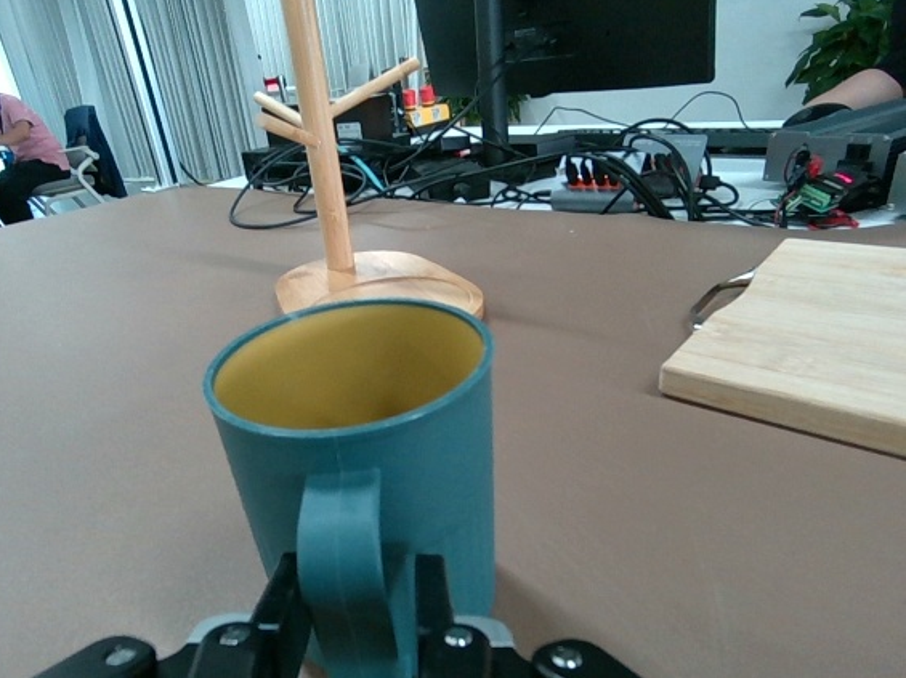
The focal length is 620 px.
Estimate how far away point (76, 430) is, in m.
0.36
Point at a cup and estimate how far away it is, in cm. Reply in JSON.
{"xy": [351, 407], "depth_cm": 21.8}
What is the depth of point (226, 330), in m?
0.47
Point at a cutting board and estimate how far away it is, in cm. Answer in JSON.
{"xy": [804, 355], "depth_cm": 30.5}
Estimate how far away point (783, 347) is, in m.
0.32
